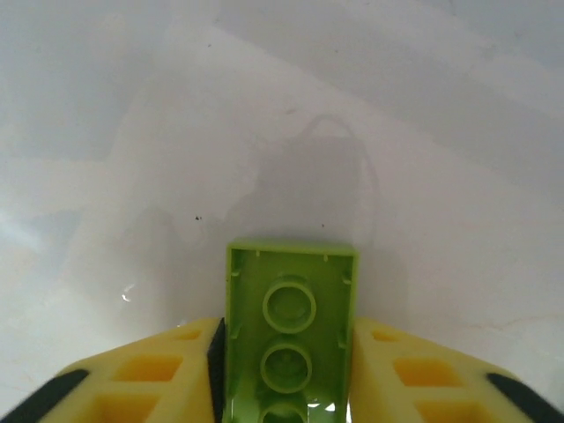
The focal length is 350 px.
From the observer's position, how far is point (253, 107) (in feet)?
0.301

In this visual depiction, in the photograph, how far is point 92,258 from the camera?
9.9 cm

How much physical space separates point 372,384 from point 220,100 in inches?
3.00

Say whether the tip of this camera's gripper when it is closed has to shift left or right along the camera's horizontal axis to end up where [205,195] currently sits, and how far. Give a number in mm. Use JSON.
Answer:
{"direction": "left", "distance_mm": 22}

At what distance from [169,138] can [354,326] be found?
69 mm

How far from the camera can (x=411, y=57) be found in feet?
0.288

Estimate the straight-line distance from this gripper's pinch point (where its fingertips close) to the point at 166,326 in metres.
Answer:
0.035

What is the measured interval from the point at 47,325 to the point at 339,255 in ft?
0.293

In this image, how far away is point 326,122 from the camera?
91 millimetres

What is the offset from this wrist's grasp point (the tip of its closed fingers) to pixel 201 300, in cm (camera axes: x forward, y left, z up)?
(0.4, 2.4, 0.8)

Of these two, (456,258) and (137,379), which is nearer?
(137,379)

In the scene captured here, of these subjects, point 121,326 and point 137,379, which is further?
point 121,326

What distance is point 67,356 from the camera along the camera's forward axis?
0.338ft

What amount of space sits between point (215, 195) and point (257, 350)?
4.2cm

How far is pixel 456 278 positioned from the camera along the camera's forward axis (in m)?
0.093

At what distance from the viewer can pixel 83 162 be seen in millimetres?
96

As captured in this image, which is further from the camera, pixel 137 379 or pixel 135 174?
pixel 135 174

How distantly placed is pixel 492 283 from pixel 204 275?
0.258 ft

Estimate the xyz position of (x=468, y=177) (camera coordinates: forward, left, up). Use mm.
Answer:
(90, -49, 9)

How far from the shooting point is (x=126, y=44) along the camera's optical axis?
0.302ft

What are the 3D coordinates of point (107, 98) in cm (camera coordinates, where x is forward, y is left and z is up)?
(9.4, 4.7, 3.1)

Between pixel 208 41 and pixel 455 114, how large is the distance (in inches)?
2.63

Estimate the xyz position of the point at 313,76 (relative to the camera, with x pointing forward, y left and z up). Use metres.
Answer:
(0.090, -0.009, 0.035)

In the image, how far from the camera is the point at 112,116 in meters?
0.094
